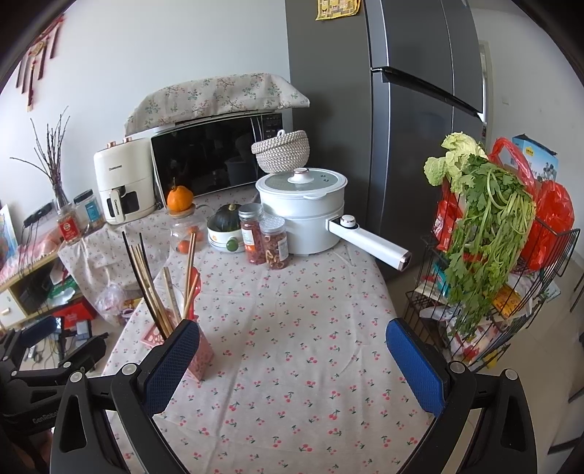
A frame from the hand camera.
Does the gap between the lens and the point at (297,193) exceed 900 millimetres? No
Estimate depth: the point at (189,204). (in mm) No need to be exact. 579
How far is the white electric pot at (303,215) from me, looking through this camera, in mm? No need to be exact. 506
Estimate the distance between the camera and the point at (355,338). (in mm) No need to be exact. 377
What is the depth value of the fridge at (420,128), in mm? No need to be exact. 555
